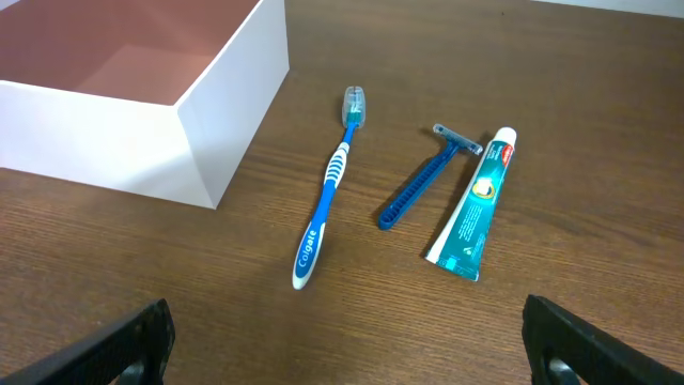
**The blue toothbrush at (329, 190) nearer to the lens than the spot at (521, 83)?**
yes

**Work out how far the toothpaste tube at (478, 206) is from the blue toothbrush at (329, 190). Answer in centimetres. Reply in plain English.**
From the toothpaste tube at (478, 206) to the blue toothbrush at (329, 190) it is 10.8 cm.

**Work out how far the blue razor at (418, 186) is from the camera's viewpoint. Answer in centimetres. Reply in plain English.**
The camera is separated from the blue razor at (418, 186) by 26.9 cm.

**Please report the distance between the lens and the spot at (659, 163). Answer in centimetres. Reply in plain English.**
Measured from the camera, the spot at (659, 163) is 30.5 cm away.

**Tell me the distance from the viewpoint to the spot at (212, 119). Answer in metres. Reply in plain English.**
Seen from the camera, the spot at (212, 119) lies at a depth of 0.227 m.

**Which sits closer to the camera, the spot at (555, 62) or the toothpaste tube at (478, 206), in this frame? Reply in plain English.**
Depth-wise, of the spot at (555, 62) and the toothpaste tube at (478, 206), the nearer is the toothpaste tube at (478, 206).

